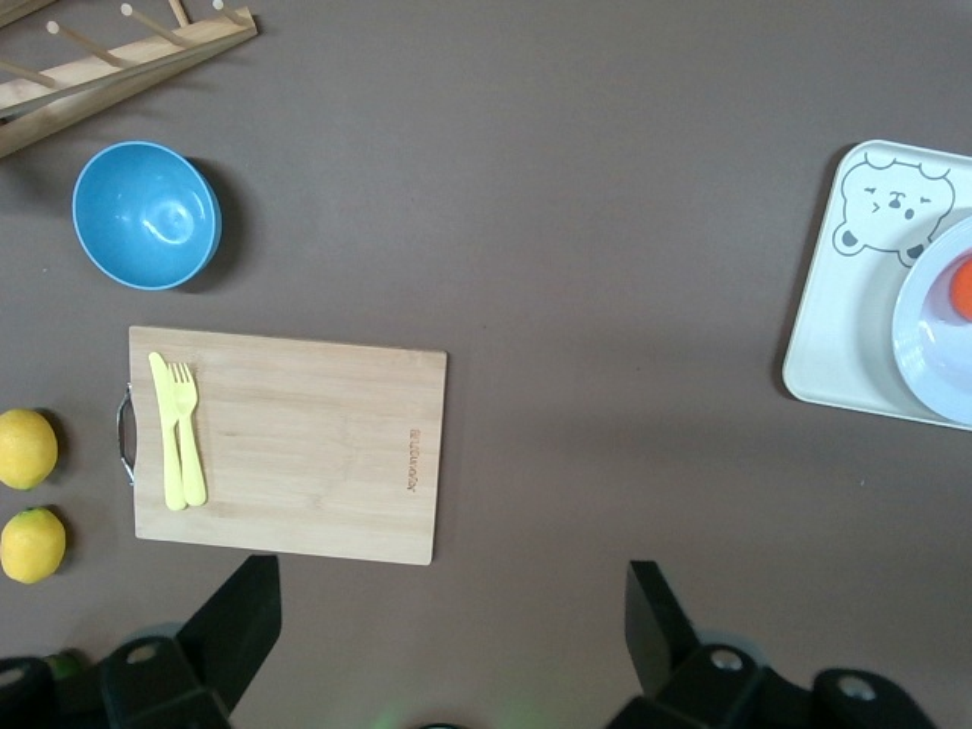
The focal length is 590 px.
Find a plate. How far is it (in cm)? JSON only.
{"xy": [931, 343], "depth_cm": 60.8}
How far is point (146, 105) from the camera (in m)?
0.574
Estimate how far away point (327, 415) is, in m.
0.620
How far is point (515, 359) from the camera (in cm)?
61.9
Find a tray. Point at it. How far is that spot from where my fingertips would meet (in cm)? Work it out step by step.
Where the fingertips would meet: pixel (453, 593), depth ≈ 16.4 cm
Tray: pixel (849, 304), depth ≈ 60.1 cm
Ahead = object depth - fingertip depth = 60.1 - 16.4 = 43.7 cm
Right of the fingertips ≈ 38.0 cm
Down from the fingertips ≈ -13.1 cm
Straight-line distance = √(ahead² + right² + down²) = √(43.7² + 38.0² + (-13.1)²) = 59.4 cm
